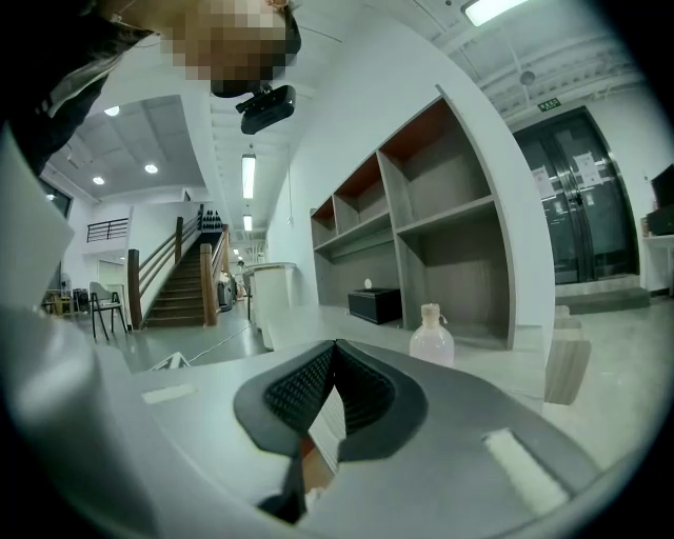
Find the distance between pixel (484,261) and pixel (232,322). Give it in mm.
2899mm
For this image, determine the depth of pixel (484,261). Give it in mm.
314mm
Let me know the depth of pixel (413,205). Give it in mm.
471mm
